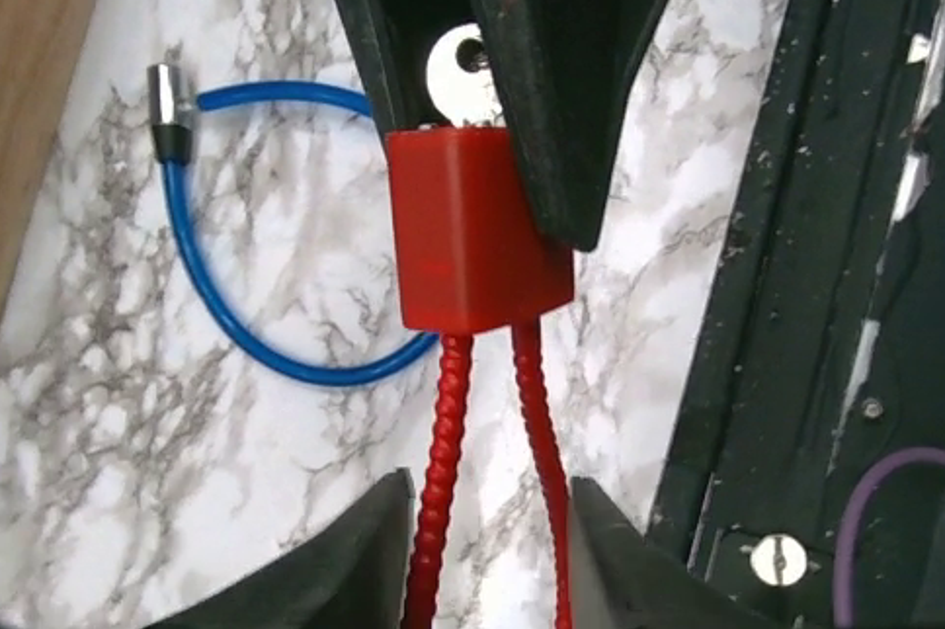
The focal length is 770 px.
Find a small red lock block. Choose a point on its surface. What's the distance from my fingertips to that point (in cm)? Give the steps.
Where the fingertips would meet: at (489, 496), depth ≈ 14.9 cm
Small red lock block: at (475, 268), depth ≈ 11.4 cm
Forward = object depth - fingertip depth = 11.4 - 14.9 = -3.5 cm
Right of the fingertips ≈ -0.1 cm
Down from the fingertips ≈ -3.8 cm
Distance = √(forward² + right² + down²) = √((-3.5)² + (-0.1)² + (-3.8)²) = 5.2 cm
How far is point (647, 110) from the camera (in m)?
0.454
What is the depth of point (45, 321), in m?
0.523
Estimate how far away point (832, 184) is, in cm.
43.7
